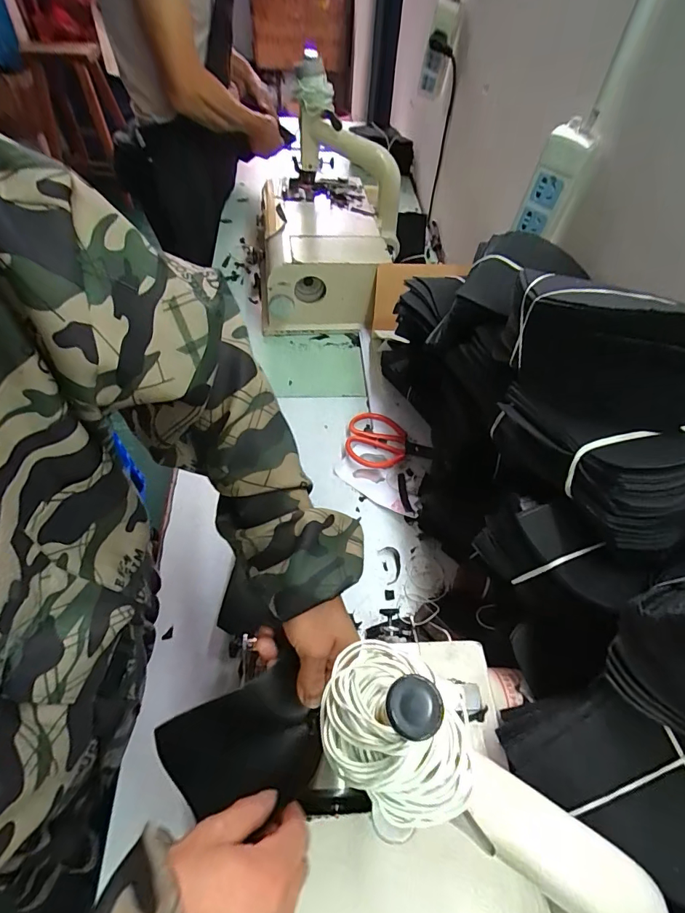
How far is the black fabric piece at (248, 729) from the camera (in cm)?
32.9
